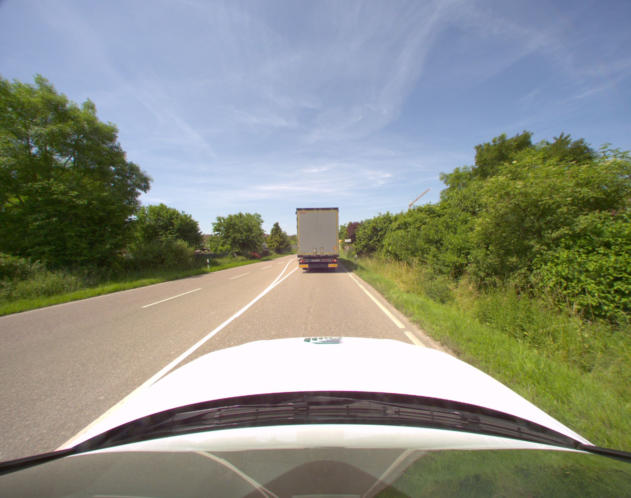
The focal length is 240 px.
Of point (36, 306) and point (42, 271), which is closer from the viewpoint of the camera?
point (36, 306)

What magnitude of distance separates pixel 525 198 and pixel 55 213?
17904mm

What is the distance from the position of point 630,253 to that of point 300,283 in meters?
8.90

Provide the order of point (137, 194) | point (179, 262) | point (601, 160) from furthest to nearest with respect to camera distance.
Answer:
1. point (179, 262)
2. point (137, 194)
3. point (601, 160)

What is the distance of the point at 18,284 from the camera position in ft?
28.4

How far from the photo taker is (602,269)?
4.67 metres

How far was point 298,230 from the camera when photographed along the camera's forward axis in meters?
16.3

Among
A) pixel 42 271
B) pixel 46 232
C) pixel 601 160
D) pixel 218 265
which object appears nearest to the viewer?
pixel 601 160

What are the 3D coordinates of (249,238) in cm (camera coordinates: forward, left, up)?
(3193, 953, 118)

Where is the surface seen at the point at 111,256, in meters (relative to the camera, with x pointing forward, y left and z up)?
(12.62, 11.16, -0.46)

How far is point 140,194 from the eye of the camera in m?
15.6

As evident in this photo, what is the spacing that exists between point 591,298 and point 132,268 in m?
19.8

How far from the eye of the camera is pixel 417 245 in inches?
463

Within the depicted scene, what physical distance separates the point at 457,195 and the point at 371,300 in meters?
9.82

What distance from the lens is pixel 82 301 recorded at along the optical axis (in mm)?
8218

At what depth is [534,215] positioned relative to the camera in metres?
7.00

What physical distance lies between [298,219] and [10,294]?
11630 mm

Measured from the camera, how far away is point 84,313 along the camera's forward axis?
6106 mm

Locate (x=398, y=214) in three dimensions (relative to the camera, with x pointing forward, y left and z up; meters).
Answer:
(24.07, -7.97, 3.31)

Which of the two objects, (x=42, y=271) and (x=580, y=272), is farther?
(x=42, y=271)

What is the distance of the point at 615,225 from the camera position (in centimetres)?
461

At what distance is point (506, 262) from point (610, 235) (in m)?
1.99

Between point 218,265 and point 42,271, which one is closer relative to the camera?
point 42,271
